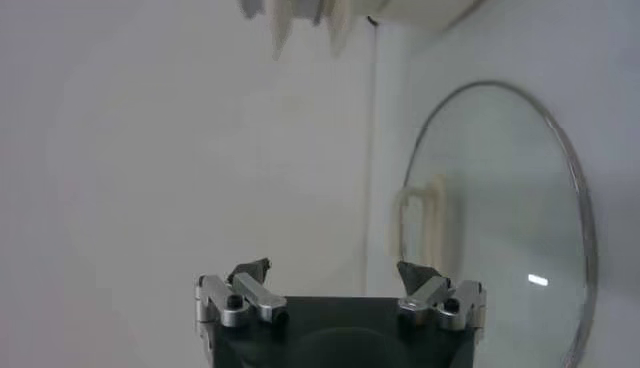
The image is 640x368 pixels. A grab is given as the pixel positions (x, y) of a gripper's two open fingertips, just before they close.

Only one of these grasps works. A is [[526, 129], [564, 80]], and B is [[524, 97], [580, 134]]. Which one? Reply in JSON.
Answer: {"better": "A", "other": "slips"}

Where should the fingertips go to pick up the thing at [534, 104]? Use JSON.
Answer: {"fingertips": [[530, 124], [557, 86]]}

